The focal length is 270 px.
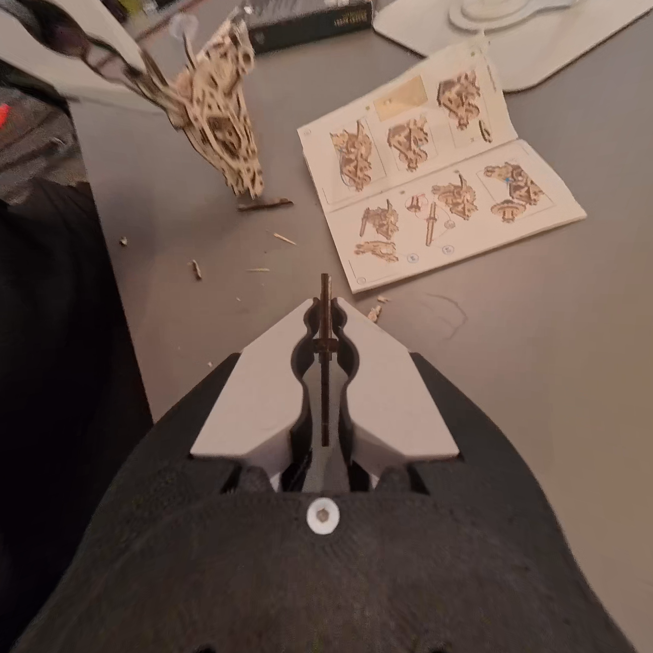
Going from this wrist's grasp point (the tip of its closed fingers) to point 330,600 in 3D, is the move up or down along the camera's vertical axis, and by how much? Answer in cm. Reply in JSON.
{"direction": "down", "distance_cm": 5.5}

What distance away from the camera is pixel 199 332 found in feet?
0.74

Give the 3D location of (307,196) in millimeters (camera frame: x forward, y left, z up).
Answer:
(254, 18, 121)

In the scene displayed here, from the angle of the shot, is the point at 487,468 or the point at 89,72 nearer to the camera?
the point at 487,468

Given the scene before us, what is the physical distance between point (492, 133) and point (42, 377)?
0.40 meters

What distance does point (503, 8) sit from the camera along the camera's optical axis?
26.6 centimetres

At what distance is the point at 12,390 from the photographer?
0.641 ft

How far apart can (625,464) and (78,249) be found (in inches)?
18.27

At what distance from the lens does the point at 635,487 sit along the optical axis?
0.431ft

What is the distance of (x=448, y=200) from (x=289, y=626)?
24.2cm

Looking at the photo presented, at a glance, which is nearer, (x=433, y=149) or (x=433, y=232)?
(x=433, y=232)

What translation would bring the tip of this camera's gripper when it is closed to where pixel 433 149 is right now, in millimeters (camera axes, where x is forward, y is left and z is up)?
(75, -88, 132)

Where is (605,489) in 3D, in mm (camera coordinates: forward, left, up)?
(134, -136, -80)

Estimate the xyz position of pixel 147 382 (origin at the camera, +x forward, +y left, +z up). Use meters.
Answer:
(0.221, 0.144, -0.045)

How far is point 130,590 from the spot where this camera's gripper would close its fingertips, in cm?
12.8

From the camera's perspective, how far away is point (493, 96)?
21.8 cm

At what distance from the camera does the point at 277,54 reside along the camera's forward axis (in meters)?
0.36

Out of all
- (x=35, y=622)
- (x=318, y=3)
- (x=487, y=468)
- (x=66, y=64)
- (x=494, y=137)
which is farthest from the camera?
(x=318, y=3)

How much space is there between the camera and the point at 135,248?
28.5 centimetres

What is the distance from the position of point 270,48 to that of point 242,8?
72mm

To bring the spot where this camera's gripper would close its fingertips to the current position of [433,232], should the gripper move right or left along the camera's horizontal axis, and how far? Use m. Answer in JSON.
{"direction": "right", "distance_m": 0.079}

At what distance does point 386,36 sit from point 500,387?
15.73 inches

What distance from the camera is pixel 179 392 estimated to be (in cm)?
21.1

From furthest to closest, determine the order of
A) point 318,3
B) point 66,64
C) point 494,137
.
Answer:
point 318,3
point 494,137
point 66,64

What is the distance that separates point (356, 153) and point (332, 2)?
0.800 ft

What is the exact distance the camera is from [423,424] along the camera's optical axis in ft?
0.23

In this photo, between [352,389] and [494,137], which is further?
[494,137]
